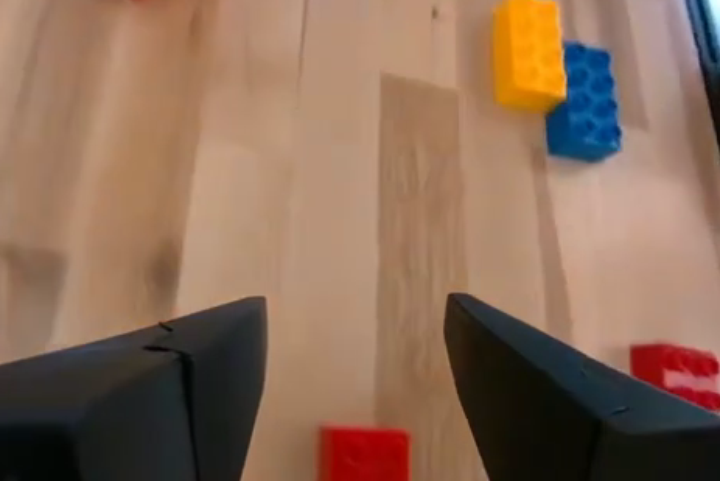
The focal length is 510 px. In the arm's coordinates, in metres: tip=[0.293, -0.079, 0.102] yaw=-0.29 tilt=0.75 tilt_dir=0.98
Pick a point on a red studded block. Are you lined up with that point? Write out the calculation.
Red studded block: at (677, 368)
Spot straight below the gripper: (268, 365)
Error right in the picture ≈ 0.192 m
Error up in the picture ≈ 0.001 m
Picture right, in the arm's axes = (cos(yaw), sin(yaw)) = (cos(-0.29), sin(-0.29)) = (0.958, -0.286)
Picture up, in the arm's axes = (-sin(yaw), cos(yaw)) = (0.286, 0.958)
Move = error right × picture right + error up × picture up = 0.192 × (0.958, -0.286) + 0.001 × (0.286, 0.958) = (0.184, -0.054) m
Target = tip + move = (0.293, -0.079) + (0.184, -0.054) = (0.477, -0.133) m
Length of the move = √(0.184² + (-0.054)²) = 0.192 m
Lined up (within 0.02 m)? 0.192 ≥ 0.02, so no
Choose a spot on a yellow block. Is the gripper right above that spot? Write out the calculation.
Yellow block: at (529, 67)
Spot straight below the gripper: (268, 365)
Error right in the picture ≈ 0.133 m
Error up in the picture ≈ 0.156 m
Picture right, in the arm's axes = (cos(yaw), sin(yaw)) = (cos(-0.29), sin(-0.29)) = (0.958, -0.286)
Picture up, in the arm's axes = (-sin(yaw), cos(yaw)) = (0.286, 0.958)
Move = error right × picture right + error up × picture up = 0.133 × (0.958, -0.286) + 0.156 × (0.286, 0.958) = (0.172, 0.111) m
Target = tip + move = (0.293, -0.079) + (0.172, 0.111) = (0.465, 0.032) m
Length of the move = √(0.172² + 0.111²) = 0.205 m
Lined up (within 0.02 m)? 0.205 ≥ 0.02, so no
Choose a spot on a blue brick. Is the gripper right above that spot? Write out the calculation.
Blue brick: at (580, 122)
Spot straight below the gripper: (268, 365)
Error right in the picture ≈ 0.161 m
Error up in the picture ≈ 0.127 m
Picture right, in the arm's axes = (cos(yaw), sin(yaw)) = (cos(-0.29), sin(-0.29)) = (0.958, -0.286)
Picture up, in the arm's axes = (-sin(yaw), cos(yaw)) = (0.286, 0.958)
Move = error right × picture right + error up × picture up = 0.161 × (0.958, -0.286) + 0.127 × (0.286, 0.958) = (0.191, 0.076) m
Target = tip + move = (0.293, -0.079) + (0.191, 0.076) = (0.484, -0.003) m
Length of the move = √(0.191² + 0.076²) = 0.206 m
Lined up (within 0.02 m)? 0.206 ≥ 0.02, so no
